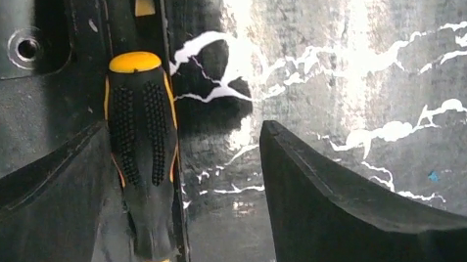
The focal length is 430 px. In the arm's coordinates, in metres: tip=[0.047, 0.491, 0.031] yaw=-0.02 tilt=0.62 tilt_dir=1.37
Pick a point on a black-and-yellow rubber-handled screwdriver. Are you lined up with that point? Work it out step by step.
Black-and-yellow rubber-handled screwdriver: at (141, 133)
Spot straight below the gripper: (180, 116)
Offset right in the image ≈ -0.016 m
Offset up in the image ≈ 0.001 m
Image right, in the arm's axes = (cos(yaw), sin(yaw)) = (cos(-0.02), sin(-0.02)) = (1.000, -0.020)
Image up, in the arm's axes = (-sin(yaw), cos(yaw)) = (0.020, 1.000)
Move = offset right × image right + offset up × image up = -0.016 × (1.000, -0.020) + 0.001 × (0.020, 1.000) = (-0.016, 0.001) m
Target = tip + move = (0.047, 0.491) + (-0.016, 0.001) = (0.031, 0.492) m
Length of the move = √((-0.016)² + 0.001²) = 0.016 m
Lined up (within 0.02 m)? 0.016 < 0.02, so yes
